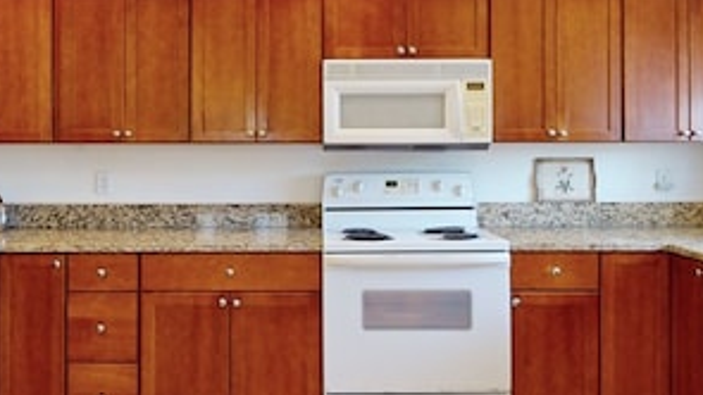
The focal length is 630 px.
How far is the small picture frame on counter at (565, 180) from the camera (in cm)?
334.8
